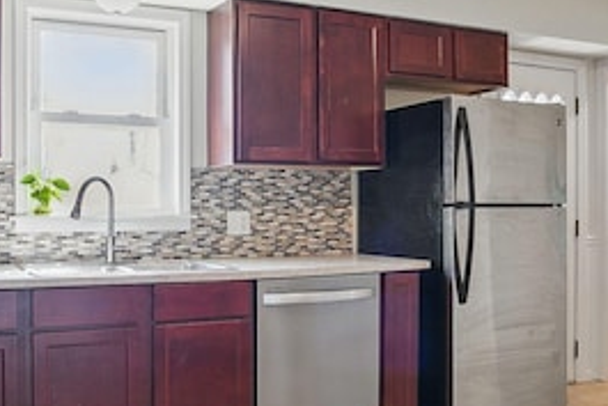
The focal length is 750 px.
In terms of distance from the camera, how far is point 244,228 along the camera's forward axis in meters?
3.74

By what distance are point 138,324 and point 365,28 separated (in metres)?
1.82

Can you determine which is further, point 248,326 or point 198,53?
point 198,53

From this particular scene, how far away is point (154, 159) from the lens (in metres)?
3.62

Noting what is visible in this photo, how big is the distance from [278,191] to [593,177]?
2287 millimetres

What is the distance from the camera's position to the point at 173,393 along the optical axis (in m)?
2.92

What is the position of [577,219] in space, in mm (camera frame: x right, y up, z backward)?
(1722, -102, -4947)

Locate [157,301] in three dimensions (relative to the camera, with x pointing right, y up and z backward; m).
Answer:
(-0.58, -0.38, -2.88)

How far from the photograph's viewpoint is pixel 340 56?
3.62 metres

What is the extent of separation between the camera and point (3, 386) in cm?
261

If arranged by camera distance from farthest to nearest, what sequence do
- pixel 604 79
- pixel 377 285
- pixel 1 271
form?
pixel 604 79, pixel 377 285, pixel 1 271

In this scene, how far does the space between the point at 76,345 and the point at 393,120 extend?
195 centimetres

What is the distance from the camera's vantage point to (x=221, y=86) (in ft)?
11.4

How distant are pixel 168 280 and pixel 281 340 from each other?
565mm

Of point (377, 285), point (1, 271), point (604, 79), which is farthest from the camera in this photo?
point (604, 79)

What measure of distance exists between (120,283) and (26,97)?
1035mm

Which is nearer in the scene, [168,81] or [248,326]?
[248,326]

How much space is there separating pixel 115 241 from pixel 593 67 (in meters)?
3.34

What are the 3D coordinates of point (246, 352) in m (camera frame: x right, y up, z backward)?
(-0.24, -0.61, -3.07)

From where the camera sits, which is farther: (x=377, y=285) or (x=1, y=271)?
(x=377, y=285)

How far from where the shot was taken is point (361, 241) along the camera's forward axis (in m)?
4.10

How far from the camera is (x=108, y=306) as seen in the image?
9.17 ft

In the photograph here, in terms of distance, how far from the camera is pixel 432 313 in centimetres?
358
